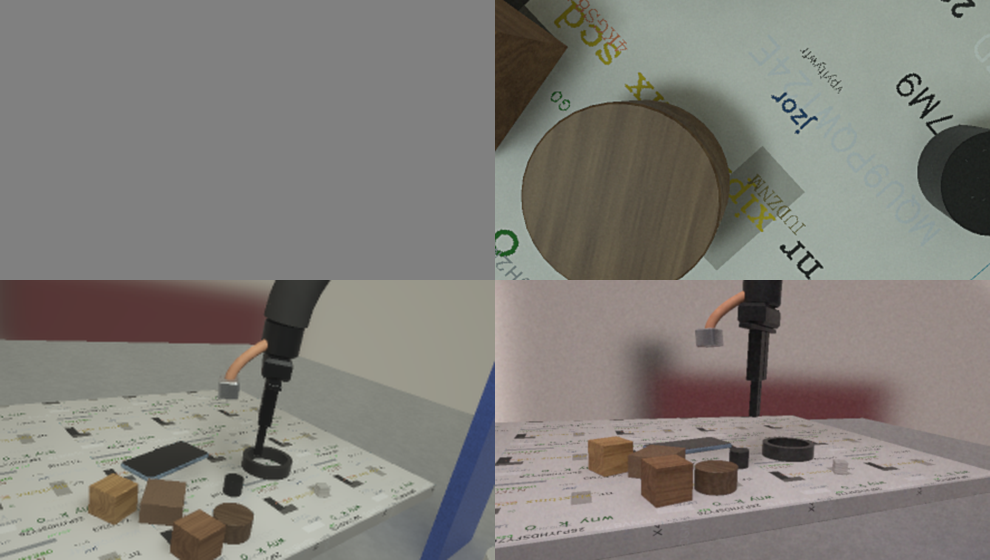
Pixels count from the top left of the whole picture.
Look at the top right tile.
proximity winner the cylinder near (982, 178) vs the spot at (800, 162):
cylinder near (982, 178)
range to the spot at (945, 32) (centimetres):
17.2
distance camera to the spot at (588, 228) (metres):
0.155
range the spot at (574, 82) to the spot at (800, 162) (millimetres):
80
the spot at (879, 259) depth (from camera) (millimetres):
181
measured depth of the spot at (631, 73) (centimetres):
18.0
